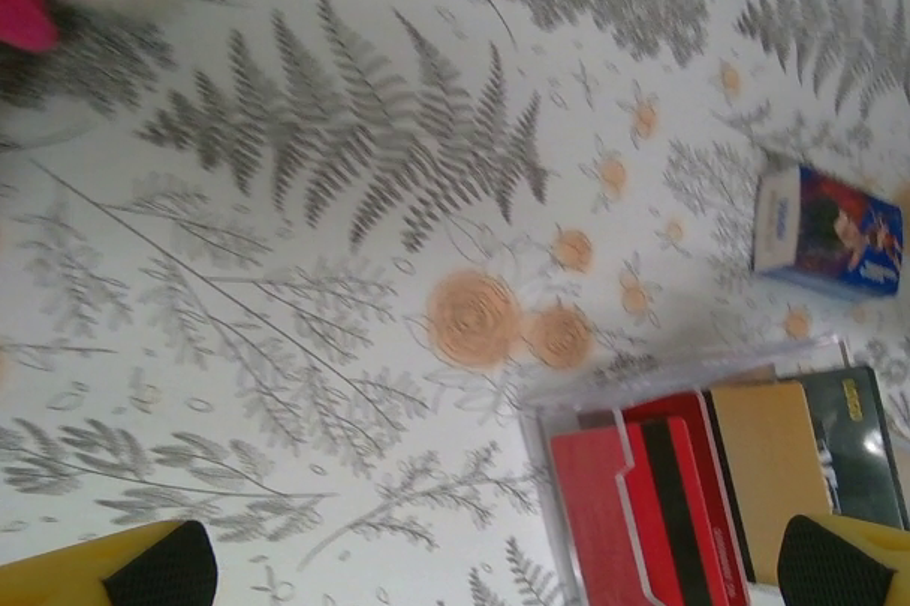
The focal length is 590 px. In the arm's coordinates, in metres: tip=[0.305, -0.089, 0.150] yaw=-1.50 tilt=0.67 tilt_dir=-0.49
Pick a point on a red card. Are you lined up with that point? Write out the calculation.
Red card: at (686, 406)
Where the gripper would land if lowered vertically: (352, 458)
Gap right in the picture ≈ 0.114 m
Gap up in the picture ≈ 0.017 m
Picture right, in the arm's axes = (cos(yaw), sin(yaw)) = (cos(-1.50), sin(-1.50)) = (0.071, -0.997)
Picture up, in the arm's axes = (-sin(yaw), cos(yaw)) = (0.997, 0.071)
Move = gap right × picture right + gap up × picture up = 0.114 × (0.071, -0.997) + 0.017 × (0.997, 0.071) = (0.025, -0.112) m
New position = tip + move = (0.305, -0.089) + (0.025, -0.112) = (0.330, -0.201) m
Distance to move = √(0.025² + (-0.112)²) = 0.115 m
Lined up (within 0.02 m)? 0.115 ≥ 0.02, so no
